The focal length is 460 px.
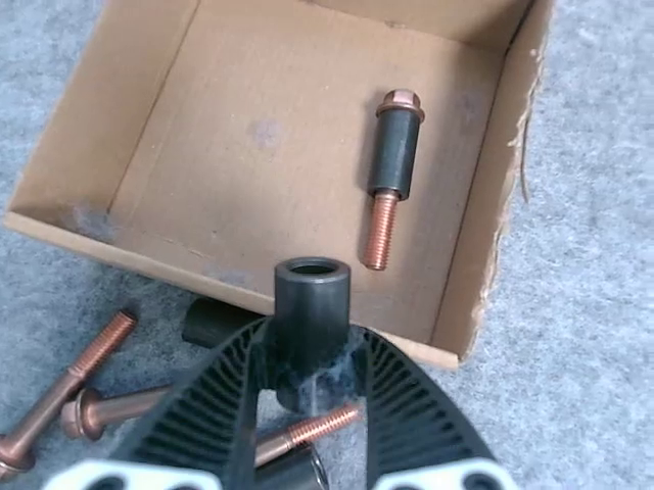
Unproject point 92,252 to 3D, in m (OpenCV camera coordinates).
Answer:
(-0.078, 0.002, 0.147)

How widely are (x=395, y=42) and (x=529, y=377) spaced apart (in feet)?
0.524

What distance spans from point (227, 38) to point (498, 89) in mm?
129

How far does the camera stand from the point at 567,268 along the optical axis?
19.3 cm

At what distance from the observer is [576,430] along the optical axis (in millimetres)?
178

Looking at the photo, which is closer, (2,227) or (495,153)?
(495,153)

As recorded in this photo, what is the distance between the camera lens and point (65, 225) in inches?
7.03

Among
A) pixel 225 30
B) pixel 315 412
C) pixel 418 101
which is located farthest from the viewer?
pixel 225 30

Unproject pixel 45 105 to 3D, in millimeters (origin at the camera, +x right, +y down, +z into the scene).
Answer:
(-139, -66, 219)

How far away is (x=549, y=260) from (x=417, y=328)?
6.3 cm

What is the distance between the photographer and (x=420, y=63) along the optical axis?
0.215m

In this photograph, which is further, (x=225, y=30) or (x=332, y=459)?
(x=225, y=30)

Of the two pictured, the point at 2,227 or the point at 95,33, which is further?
the point at 2,227

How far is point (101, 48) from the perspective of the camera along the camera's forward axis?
0.171 meters

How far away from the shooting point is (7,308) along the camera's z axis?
197 millimetres

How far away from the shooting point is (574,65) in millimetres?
214

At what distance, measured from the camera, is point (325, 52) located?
0.218 meters

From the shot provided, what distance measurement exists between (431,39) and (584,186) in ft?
0.316

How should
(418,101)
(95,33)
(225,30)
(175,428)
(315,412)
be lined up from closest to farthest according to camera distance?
(175,428)
(315,412)
(95,33)
(418,101)
(225,30)

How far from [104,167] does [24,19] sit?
110 millimetres

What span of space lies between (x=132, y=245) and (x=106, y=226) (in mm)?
15

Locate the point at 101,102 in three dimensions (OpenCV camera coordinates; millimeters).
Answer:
(-91, -55, 179)

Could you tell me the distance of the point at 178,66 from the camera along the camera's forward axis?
0.717ft
